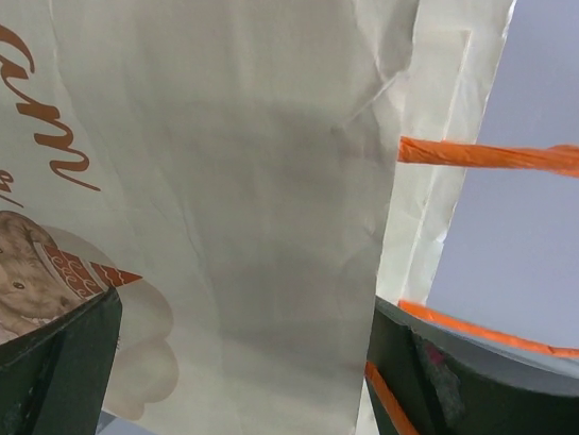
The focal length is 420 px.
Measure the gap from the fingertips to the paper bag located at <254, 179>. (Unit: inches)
The fingertips are 2.3 in from the paper bag located at <254, 179>.
